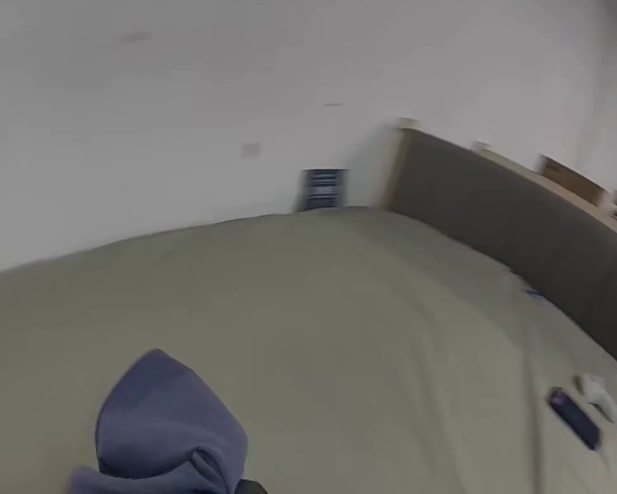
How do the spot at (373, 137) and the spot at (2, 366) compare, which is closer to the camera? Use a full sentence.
In the depth comparison of the spot at (373, 137) and the spot at (2, 366), the closer one is the spot at (2, 366).
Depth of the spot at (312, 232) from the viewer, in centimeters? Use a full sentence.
From the look of it, the spot at (312, 232) is 98.0 cm from the camera.
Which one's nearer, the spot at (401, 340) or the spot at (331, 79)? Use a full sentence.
Between the spot at (401, 340) and the spot at (331, 79), the one more in the foreground is the spot at (401, 340).
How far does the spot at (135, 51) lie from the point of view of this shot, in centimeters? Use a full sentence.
The distance from the camera to the spot at (135, 51) is 66.9 cm.
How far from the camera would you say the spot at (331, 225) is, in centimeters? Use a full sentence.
Seen from the camera, the spot at (331, 225) lies at a depth of 105.2 cm.
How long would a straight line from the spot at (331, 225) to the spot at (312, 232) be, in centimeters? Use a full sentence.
A string stretched from the spot at (331, 225) to the spot at (312, 232) would measure 9.3 cm.
